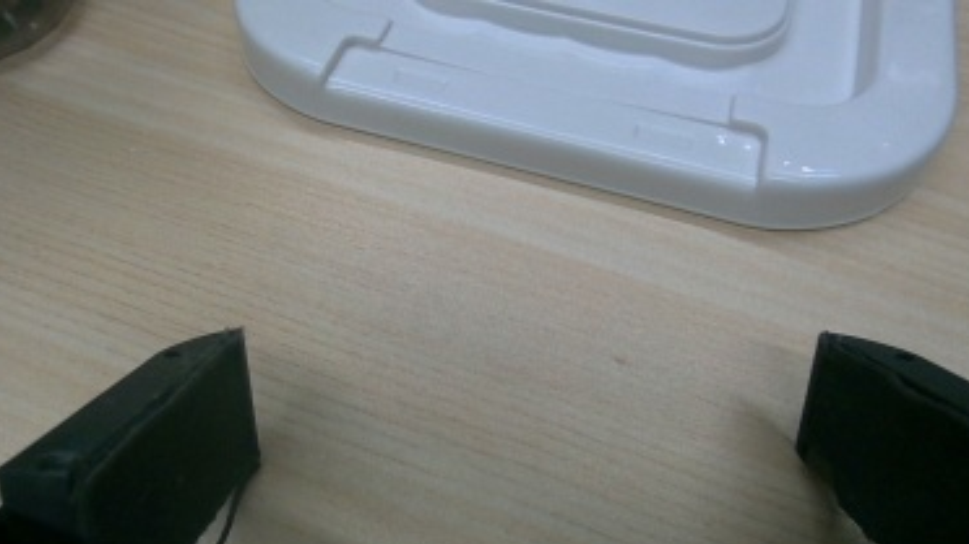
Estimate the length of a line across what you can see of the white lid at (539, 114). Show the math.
Physical span ~ 13.6 cm
Endpoints: (313, 114), (952, 114)
Apparent span = 952 - 313 = 639 px
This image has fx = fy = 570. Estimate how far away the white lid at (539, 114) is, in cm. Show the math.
Distance from the camera = focal length * physical span / apparent span = 570 * 13.6 / 639 = 12.1 cm
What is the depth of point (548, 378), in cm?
10.2
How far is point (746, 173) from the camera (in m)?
0.111
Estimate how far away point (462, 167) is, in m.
0.125
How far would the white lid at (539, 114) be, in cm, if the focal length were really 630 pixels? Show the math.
Distance from the camera = focal length * physical span / apparent span = 630 * 13.6 / 639 = 13.4 cm
